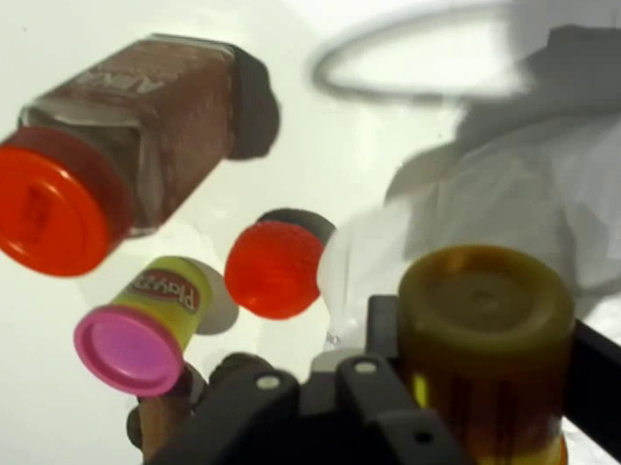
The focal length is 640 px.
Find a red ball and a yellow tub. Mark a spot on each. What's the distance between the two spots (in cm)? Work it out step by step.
Red ball: at (272, 270), depth ~ 26.6 cm
Yellow tub: at (489, 298), depth ~ 15.2 cm
Difference across the image ~ 6.5 cm
Depth difference = 26.6 - 15.2 = 11.4 cm
Distance = sqrt(difference across the image**2 + depth difference**2) = sqrt(6.5**2 + 11.4**2) = 13.1 cm
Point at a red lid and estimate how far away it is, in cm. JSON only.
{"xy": [45, 201], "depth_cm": 17.6}
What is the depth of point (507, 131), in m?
0.250
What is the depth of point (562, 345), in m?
0.142
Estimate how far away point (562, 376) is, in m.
0.143
